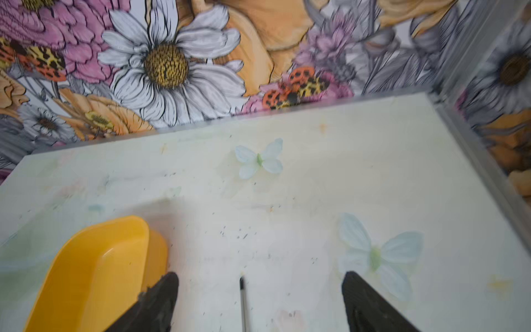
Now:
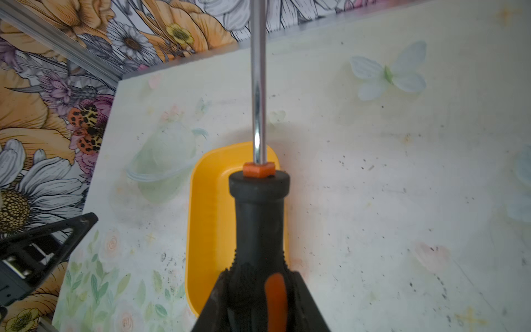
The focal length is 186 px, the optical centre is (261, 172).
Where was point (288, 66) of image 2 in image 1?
[190, 150]
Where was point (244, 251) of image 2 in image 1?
moved
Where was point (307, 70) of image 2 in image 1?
[204, 153]
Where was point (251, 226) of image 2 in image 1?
moved
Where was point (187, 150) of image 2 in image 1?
[75, 229]
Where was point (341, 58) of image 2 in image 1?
[229, 146]
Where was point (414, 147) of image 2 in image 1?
[276, 216]
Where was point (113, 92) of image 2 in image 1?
[13, 166]
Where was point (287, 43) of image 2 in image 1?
[192, 133]
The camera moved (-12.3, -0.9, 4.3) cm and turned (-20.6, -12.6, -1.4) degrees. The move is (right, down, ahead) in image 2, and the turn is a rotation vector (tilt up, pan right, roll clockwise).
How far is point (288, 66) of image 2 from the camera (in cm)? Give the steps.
Match in image 1: (190, 150)
Lens distortion: small, but non-square pixels can throw off triangulation
Depth ≈ 37.4 cm
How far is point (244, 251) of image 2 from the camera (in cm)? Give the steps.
Match in image 1: it moved, so can't triangulate
Depth ≈ 7.5 cm
